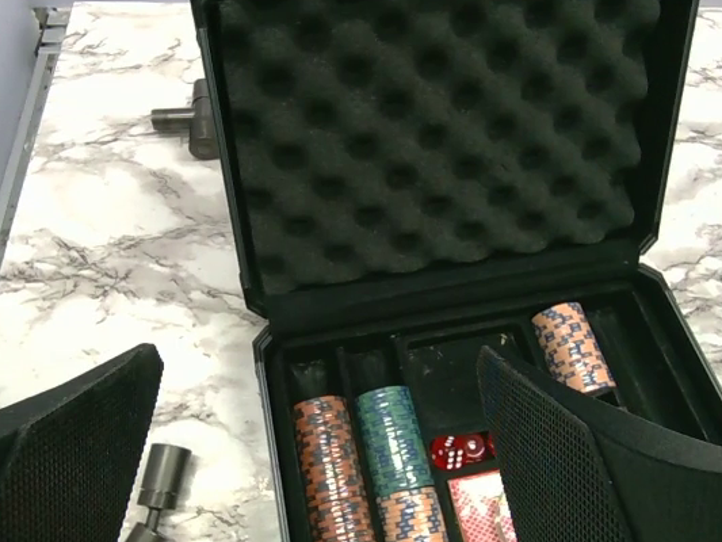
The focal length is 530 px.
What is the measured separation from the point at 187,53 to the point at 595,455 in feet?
1.962

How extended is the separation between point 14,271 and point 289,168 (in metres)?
0.261

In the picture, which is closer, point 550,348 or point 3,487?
point 3,487

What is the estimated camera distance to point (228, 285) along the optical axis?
440 mm

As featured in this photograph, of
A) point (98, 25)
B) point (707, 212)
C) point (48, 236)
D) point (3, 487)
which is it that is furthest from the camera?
point (98, 25)

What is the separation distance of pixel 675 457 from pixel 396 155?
0.317m

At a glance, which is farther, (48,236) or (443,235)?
(48,236)

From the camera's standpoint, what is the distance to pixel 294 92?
33.9cm

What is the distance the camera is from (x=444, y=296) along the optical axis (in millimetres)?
398

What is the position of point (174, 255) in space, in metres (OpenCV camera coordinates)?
(-0.160, -0.013, 0.449)

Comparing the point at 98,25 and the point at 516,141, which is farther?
the point at 98,25

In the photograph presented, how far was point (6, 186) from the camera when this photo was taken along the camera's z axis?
493 mm

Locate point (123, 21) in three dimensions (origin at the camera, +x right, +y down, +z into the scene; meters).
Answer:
(-0.265, -0.279, 0.588)

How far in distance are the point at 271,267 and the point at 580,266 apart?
0.763ft

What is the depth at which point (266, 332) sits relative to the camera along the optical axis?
1.220 feet

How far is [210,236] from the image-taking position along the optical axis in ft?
1.514

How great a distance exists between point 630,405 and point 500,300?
0.128 metres

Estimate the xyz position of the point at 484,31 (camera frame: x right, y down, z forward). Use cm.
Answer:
(8.0, -15.5, 35.0)

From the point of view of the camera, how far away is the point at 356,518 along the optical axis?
0.323 m

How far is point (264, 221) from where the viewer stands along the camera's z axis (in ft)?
1.195

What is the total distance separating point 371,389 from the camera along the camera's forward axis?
1.273ft

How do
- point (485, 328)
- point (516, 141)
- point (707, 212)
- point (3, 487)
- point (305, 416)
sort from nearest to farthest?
point (3, 487)
point (305, 416)
point (516, 141)
point (485, 328)
point (707, 212)
